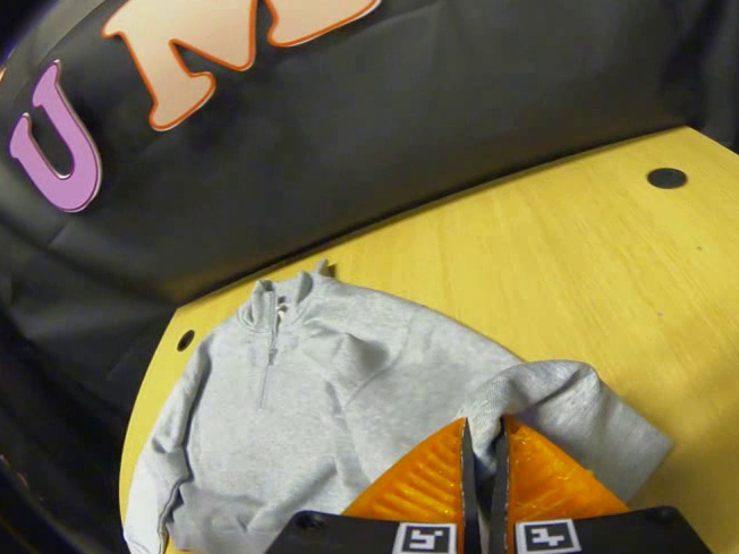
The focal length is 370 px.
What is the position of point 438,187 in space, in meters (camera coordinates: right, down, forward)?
(0.101, -0.157, 0.540)

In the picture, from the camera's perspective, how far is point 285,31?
0.383 meters

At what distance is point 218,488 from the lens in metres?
0.347

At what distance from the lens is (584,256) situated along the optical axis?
33.6cm

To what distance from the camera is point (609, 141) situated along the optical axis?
0.443 meters

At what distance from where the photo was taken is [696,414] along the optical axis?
0.164 metres

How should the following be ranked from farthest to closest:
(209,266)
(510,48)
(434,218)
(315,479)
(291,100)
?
(209,266)
(434,218)
(291,100)
(510,48)
(315,479)

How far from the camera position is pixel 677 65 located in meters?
0.315

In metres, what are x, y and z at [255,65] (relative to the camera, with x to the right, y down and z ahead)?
(-0.189, -0.324, 0.417)

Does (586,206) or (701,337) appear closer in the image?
(701,337)

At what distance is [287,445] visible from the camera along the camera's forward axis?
344 mm

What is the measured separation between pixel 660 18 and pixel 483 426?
635mm

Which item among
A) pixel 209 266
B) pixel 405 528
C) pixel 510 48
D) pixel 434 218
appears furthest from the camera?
pixel 209 266

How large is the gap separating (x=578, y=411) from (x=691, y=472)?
0.141 metres

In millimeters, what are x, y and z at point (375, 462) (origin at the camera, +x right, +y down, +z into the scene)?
(-6, 170, 264)

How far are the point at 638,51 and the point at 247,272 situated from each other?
2.668 ft

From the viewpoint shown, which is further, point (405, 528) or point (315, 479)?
point (315, 479)

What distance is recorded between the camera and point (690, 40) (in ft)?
0.913

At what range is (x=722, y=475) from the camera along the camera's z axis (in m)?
0.119

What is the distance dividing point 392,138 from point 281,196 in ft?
0.675

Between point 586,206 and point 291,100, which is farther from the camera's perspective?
point 291,100

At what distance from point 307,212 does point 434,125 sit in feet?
0.834

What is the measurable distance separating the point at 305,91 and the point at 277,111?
0.053 metres
